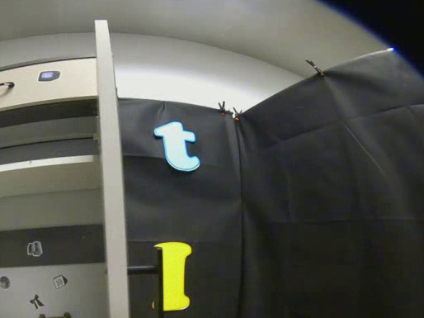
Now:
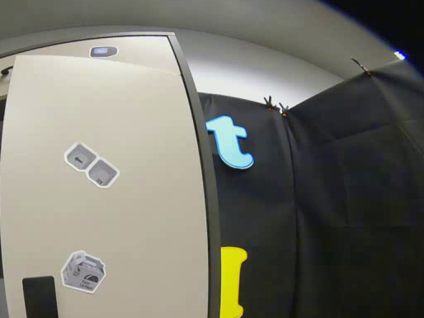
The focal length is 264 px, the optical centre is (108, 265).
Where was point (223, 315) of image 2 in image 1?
[168, 305]
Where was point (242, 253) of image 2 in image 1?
[186, 248]
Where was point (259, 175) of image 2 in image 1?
[205, 176]
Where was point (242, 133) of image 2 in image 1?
[190, 137]
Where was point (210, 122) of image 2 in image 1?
[160, 128]
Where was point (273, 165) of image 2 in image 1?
[220, 166]
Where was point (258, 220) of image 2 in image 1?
[203, 218]
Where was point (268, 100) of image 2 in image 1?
[222, 105]
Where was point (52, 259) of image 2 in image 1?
moved
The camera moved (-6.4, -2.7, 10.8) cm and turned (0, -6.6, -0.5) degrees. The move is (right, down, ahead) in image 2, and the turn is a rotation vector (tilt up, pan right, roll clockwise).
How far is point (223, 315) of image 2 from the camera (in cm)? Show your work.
Same point in image 1: (168, 305)
Lens distortion: too large to triangulate
Estimated depth ≈ 97.5 cm
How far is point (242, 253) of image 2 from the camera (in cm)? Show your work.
Same point in image 1: (186, 248)
Lens distortion: too large to triangulate
Estimated depth ≈ 95.9 cm
